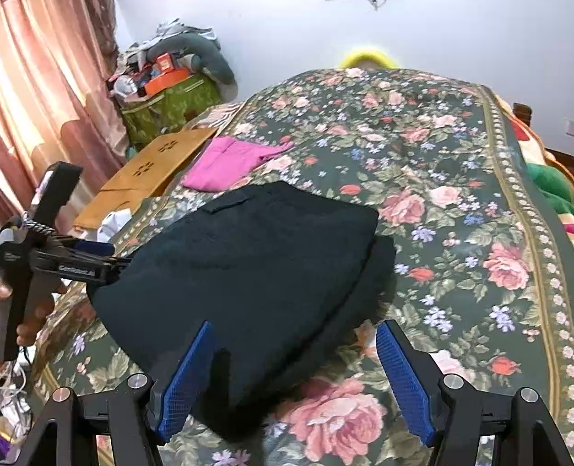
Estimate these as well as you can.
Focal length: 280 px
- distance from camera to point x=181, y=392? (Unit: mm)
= 71
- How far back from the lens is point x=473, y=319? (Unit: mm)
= 187
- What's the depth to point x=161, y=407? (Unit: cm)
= 6.1
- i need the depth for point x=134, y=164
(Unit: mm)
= 890
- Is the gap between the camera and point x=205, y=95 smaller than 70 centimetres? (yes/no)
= No.
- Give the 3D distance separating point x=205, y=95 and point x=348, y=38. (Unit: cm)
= 93.9
